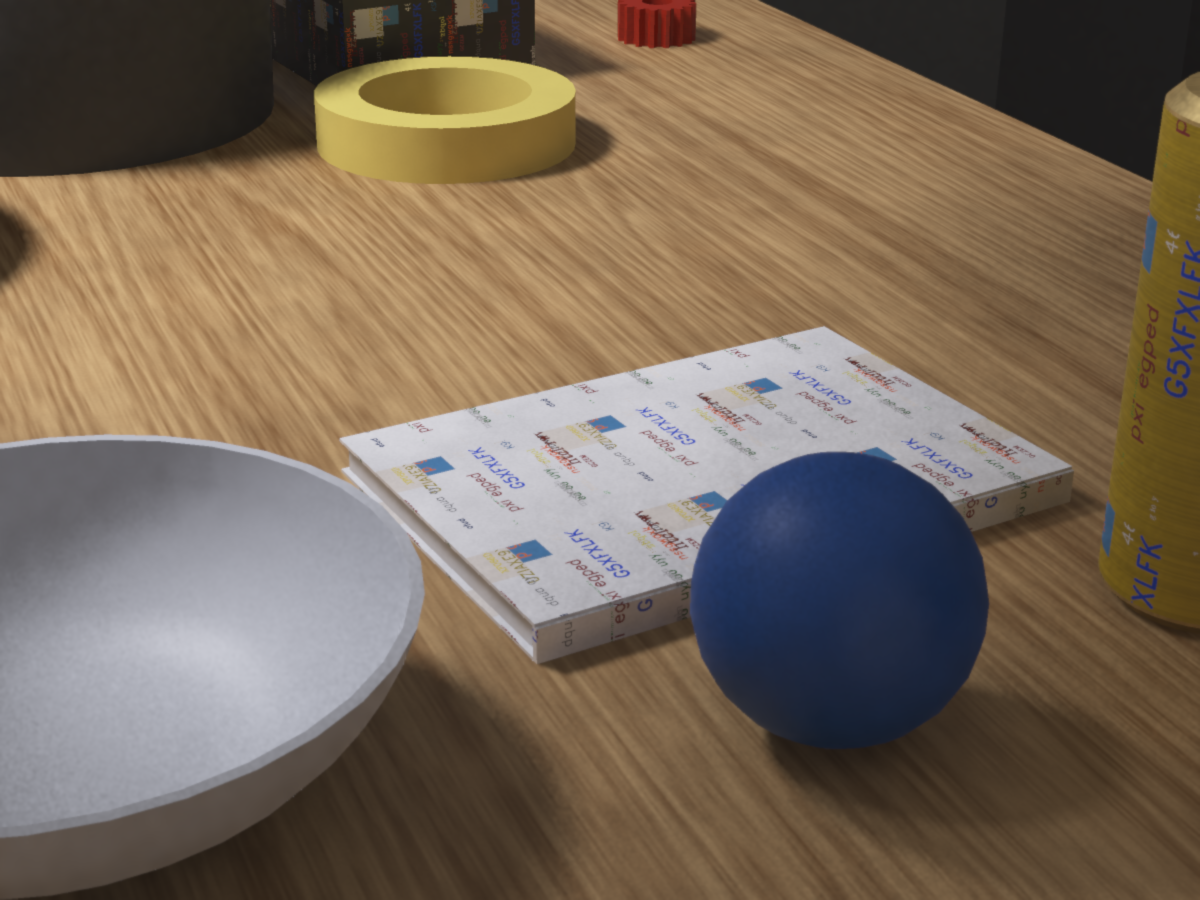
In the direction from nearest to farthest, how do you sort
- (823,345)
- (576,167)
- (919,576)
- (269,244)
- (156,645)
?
(919,576) → (156,645) → (823,345) → (269,244) → (576,167)

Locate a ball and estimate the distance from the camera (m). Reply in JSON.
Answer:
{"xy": [839, 600], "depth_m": 0.398}

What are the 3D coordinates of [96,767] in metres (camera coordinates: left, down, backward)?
(0.111, 0.070, -0.421)

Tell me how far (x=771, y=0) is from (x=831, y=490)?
14.808ft

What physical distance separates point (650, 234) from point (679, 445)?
0.209 m

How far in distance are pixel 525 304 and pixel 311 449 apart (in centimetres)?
13.2

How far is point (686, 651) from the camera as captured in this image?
473 millimetres

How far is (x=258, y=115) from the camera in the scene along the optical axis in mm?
866

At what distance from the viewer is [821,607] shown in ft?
1.307

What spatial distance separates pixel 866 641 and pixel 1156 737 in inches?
3.51

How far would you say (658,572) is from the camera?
1.595ft

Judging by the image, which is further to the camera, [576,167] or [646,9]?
[646,9]

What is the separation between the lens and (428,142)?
79.0 centimetres

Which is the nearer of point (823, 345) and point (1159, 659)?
point (1159, 659)

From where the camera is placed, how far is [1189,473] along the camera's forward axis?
1.516 feet

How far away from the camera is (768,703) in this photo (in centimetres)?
41.2

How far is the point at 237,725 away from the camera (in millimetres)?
435

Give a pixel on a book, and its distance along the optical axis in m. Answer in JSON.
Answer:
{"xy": [653, 468], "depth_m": 0.539}

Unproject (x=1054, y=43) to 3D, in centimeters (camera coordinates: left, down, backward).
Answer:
(-58.3, -52.1, -244.9)
